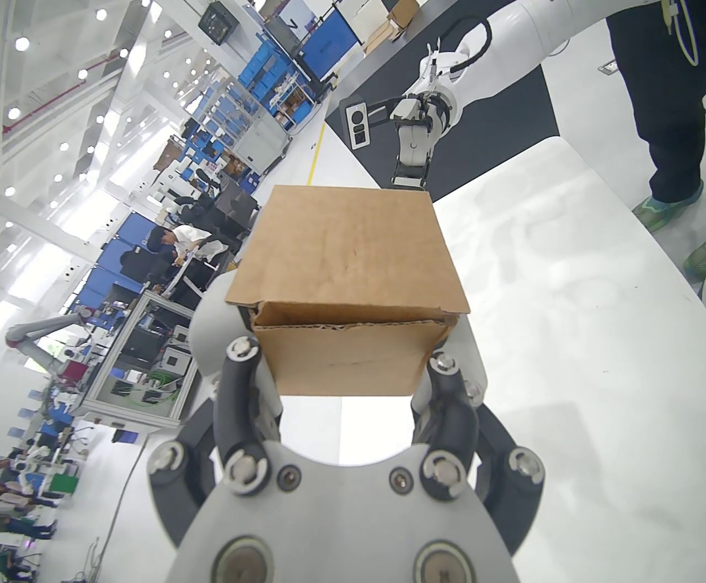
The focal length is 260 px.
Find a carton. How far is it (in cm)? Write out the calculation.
Position in the image: (343, 276)
Opposite edges: (229, 289), (464, 294)
Apparent size = √((464 - 229)² + (294 - 289)²) = 235 px
Actual size ≈ 8.7 cm
Distance from the camera = focal length × actual size / apparent size = 260 × 8.7 / 235 = 9.6 cm
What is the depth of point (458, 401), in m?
0.08
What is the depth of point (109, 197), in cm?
567.5
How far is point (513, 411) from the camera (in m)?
0.38
